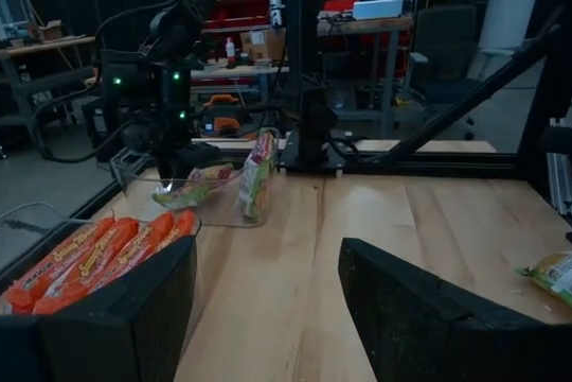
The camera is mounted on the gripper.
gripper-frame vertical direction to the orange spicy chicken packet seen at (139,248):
down
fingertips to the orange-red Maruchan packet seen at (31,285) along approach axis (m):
0.148
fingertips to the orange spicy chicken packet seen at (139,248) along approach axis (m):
0.186
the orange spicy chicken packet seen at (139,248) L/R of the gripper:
left
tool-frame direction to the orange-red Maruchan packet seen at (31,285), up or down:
down
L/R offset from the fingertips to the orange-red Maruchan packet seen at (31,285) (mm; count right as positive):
-189
